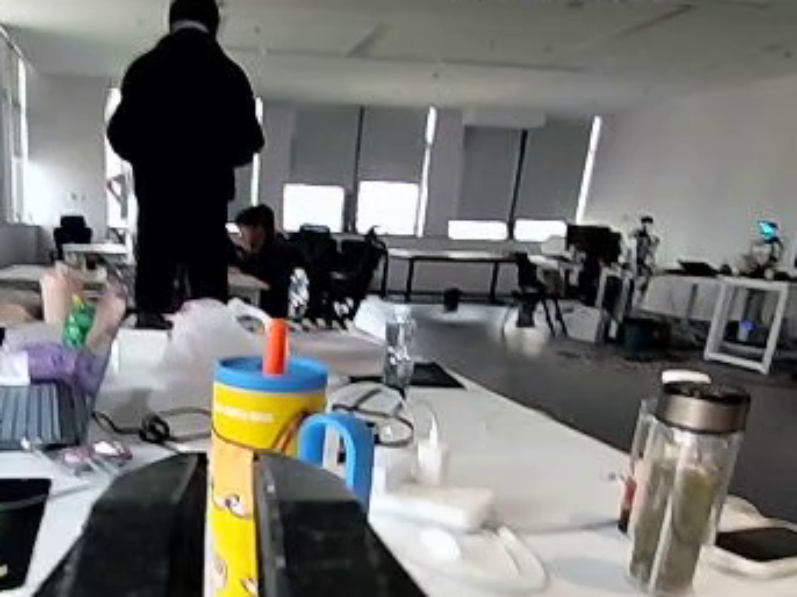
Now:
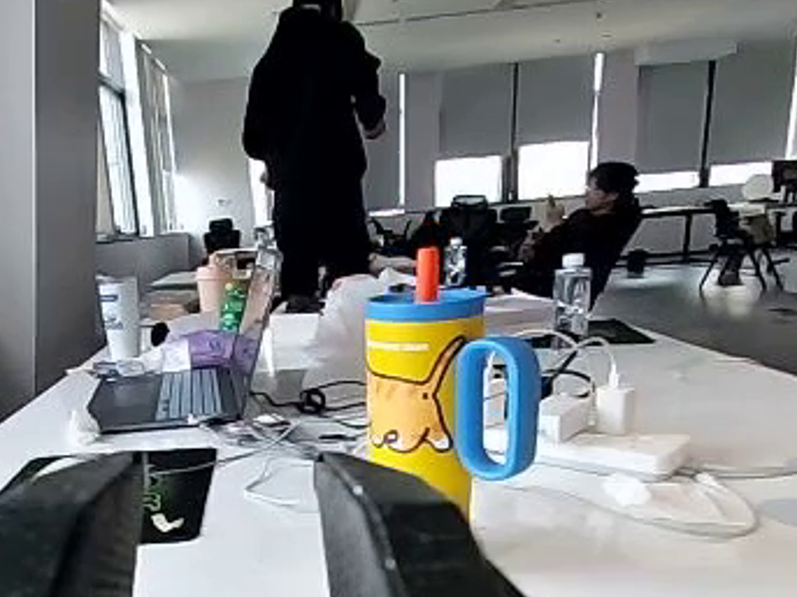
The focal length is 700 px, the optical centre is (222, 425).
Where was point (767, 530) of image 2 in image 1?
[555, 588]
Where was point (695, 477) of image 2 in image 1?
[498, 531]
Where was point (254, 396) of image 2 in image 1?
[96, 418]
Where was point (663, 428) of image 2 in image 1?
[472, 481]
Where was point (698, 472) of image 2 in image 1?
[500, 527]
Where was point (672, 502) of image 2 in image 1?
[478, 558]
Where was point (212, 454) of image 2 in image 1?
[45, 486]
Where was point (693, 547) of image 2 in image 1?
out of view
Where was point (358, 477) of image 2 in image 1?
on the gripper
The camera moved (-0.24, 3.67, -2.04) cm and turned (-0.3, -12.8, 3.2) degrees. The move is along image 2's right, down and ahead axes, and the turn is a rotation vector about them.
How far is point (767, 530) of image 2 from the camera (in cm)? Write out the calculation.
In image 1: (555, 588)
Lens distortion: small
Without the rotation = (555, 588) rotated by (0.3, 12.8, -3.2) degrees = (784, 582)
Parallax in y = 582 − 530 = 52 px
Pixels from centre = 582 − 425 = 157 px
Depth = (focal length × move down − pixels from centre × move ahead) ÷ parallax = (700 × 3.67 − 157 × (-2.04)) ÷ 52 = (2569 − (-320.28)) ÷ 52 = 2889.28 ÷ 52 = 55.6 cm
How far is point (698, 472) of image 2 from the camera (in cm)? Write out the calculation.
In image 1: (500, 527)
Lens distortion: small
Without the rotation = (500, 527) rotated by (0.3, 12.8, -3.2) degrees = (708, 514)
Parallax in y = 514 − 472 = 42 px
Pixels from centre = 514 − 425 = 89 px
Depth = (focal length × move down − pixels from centre × move ahead) ÷ parallax = (700 × 3.67 − 89 × (-2.04)) ÷ 42 = (2569 − (-181.56)) ÷ 42 = 2750.56 ÷ 42 = 65.5 cm
